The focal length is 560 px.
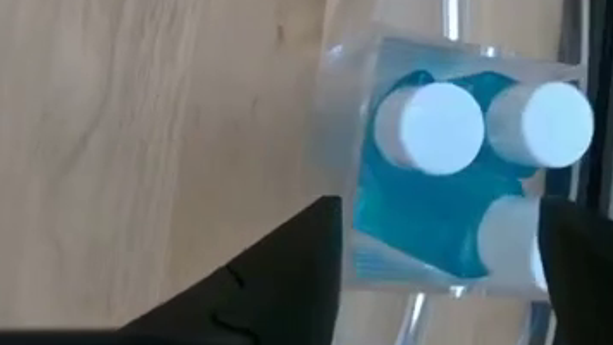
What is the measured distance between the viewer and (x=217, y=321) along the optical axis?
0.062m

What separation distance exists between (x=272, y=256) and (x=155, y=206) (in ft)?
0.459

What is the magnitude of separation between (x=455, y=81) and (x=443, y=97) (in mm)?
20

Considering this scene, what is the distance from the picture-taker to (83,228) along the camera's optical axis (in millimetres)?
206

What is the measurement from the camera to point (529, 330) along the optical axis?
0.782ft

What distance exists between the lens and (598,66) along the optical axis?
0.221 meters

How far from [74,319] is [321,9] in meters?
0.142

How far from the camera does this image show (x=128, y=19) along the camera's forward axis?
0.203 metres

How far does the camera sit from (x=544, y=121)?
0.423 ft

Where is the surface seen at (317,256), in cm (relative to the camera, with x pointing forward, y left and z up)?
(8.3, -0.2, -1.2)

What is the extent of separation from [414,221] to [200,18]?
11.6 cm

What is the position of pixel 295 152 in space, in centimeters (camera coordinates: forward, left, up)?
(21.7, 0.4, 0.8)

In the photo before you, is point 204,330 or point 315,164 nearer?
point 204,330

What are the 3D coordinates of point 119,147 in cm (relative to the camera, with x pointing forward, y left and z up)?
(20.6, 6.5, 0.9)

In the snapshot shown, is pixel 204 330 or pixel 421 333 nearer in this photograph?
pixel 204 330

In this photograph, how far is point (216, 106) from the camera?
0.211m

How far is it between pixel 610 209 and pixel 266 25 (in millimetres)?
162

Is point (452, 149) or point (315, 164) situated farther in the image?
point (315, 164)

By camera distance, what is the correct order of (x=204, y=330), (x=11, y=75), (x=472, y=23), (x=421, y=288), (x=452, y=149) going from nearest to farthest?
(x=204, y=330) < (x=452, y=149) < (x=421, y=288) < (x=11, y=75) < (x=472, y=23)

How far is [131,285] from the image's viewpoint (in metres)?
0.210

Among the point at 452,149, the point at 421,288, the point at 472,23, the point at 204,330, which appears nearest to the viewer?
the point at 204,330

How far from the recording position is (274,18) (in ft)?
0.695

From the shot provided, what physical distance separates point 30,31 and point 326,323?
0.161 m
